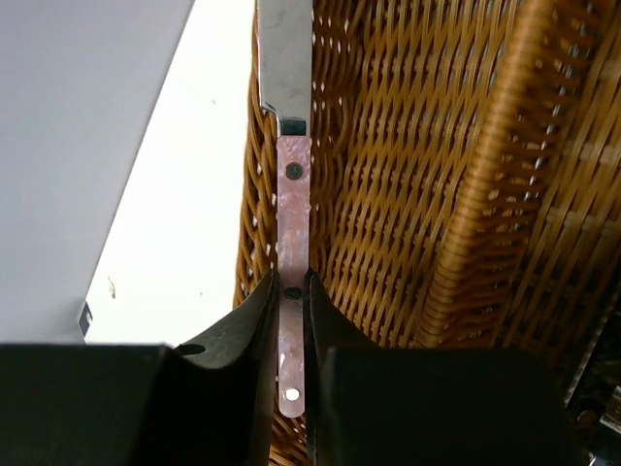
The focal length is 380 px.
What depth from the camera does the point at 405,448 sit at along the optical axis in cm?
2.9

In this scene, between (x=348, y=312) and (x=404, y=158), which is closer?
(x=404, y=158)

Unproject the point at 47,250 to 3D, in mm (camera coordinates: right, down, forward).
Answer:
(-334, 15, 475)

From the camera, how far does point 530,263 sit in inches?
5.77

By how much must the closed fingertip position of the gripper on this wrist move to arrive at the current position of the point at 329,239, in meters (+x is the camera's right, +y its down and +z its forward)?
(0.017, -0.016, 0.068)

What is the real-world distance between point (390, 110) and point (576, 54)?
78 mm

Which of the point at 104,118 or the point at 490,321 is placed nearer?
the point at 490,321

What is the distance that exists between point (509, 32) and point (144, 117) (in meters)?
0.330

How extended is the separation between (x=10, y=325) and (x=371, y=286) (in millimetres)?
655

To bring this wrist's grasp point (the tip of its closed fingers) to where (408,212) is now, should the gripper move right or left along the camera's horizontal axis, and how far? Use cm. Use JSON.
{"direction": "right", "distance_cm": 5.3}

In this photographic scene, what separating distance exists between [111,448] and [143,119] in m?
0.394

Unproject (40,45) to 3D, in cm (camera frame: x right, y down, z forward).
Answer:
(-18.9, -13.5, 26.2)

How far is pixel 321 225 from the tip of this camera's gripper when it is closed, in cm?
6.3

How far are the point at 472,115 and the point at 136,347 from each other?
15.7 cm

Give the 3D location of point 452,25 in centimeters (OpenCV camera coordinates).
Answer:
(5.7, -8.6, 15.2)

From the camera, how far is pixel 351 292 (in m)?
0.214

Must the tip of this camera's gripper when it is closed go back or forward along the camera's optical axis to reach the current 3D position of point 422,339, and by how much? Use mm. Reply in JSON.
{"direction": "back", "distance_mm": 24}

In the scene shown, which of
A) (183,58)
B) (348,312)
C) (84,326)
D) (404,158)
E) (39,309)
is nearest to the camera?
(404,158)

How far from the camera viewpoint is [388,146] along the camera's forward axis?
182mm

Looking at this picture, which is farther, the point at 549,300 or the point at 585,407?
the point at 549,300

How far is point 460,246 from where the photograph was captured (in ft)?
0.368

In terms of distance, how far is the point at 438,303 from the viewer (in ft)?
0.394

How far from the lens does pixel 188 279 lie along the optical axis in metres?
0.372

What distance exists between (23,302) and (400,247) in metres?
0.606

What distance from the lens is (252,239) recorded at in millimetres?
184

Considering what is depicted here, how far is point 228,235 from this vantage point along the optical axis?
309 mm

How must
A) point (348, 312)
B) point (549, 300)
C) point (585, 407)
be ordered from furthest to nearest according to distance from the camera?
point (348, 312), point (549, 300), point (585, 407)
